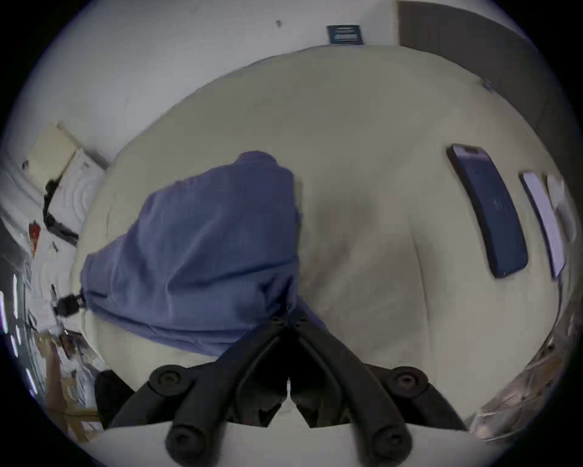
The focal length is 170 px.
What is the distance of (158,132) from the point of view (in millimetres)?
382

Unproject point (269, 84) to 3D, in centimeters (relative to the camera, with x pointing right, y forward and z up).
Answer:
(-4.4, 25.8, 30.0)

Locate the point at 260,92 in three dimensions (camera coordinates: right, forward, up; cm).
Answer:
(-6.0, 25.3, 26.9)

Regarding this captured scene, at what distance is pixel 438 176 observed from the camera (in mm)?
121

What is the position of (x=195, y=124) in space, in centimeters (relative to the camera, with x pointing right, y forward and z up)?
(-20.3, 27.9, 23.0)

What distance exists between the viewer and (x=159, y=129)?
39.5 centimetres

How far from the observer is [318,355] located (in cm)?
6.1

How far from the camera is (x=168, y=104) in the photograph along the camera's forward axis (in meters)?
0.663

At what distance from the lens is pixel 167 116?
1.480 feet

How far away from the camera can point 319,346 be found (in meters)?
0.065

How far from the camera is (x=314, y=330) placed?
77 mm

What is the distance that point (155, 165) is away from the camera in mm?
266
